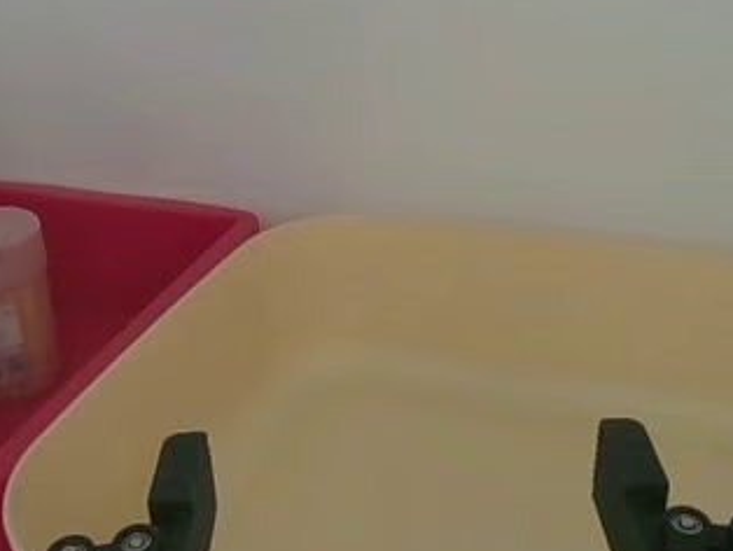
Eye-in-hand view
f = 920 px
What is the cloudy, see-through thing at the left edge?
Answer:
It looks like a plastic jar with something orange-brown in it.
Need the closer of the point at (66,134) and the point at (636,304) to the camera.
Answer:
point at (636,304)
Which sits in front relative to the camera, the point at (215,194) or the point at (664,316)?
Answer:
point at (664,316)
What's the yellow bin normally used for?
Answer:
Holding or storing things
the depth at the beige tub seen at (598,367) (centimeters)?
Answer:
42.2
Give me the depth of the point at (19,54). (in centimeters)
Answer:
46.6
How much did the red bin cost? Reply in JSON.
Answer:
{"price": null, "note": "can't tell from the photo"}
